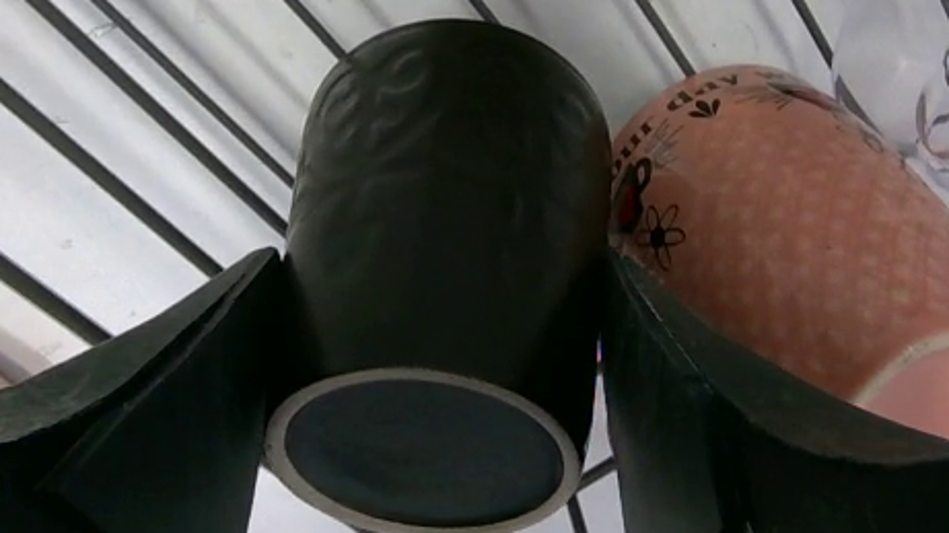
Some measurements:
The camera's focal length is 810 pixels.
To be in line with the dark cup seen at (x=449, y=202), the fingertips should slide 0.2 cm right.
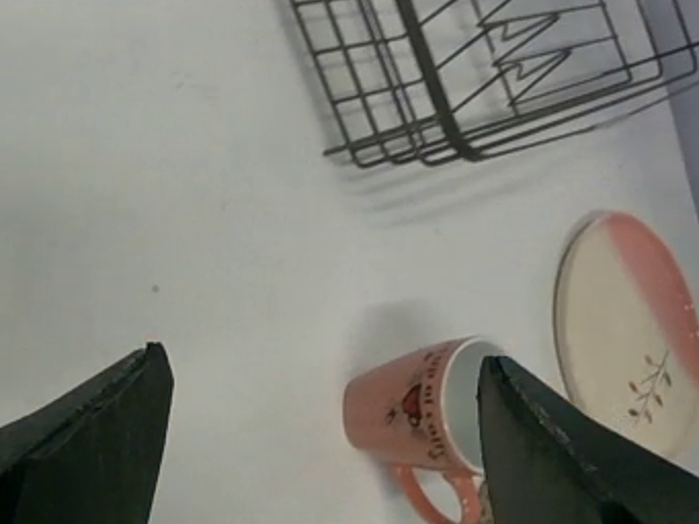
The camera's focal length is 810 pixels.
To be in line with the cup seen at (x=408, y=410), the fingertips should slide 3.2 cm right.
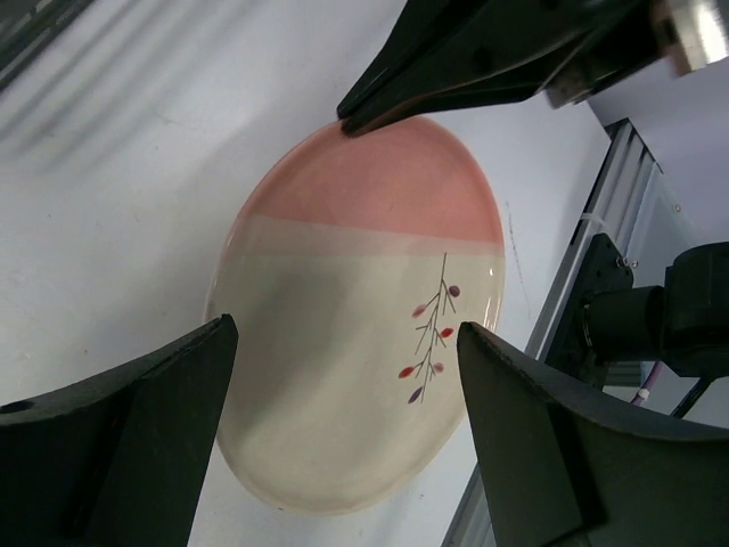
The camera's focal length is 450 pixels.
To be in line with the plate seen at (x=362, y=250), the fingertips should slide 0.5 cm right.
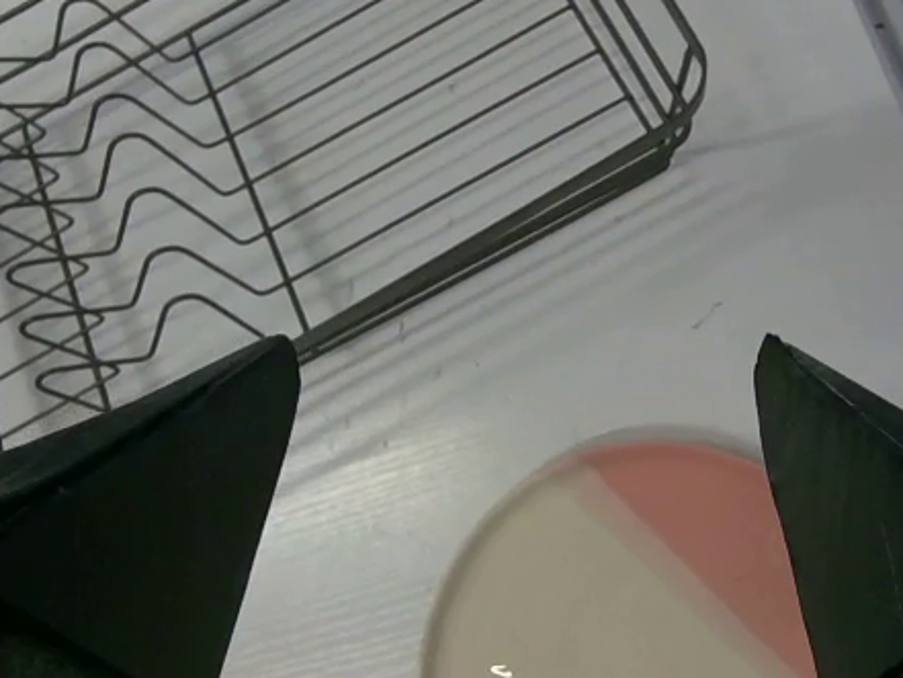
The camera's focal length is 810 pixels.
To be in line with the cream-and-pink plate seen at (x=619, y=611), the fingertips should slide 3.5 cm right.
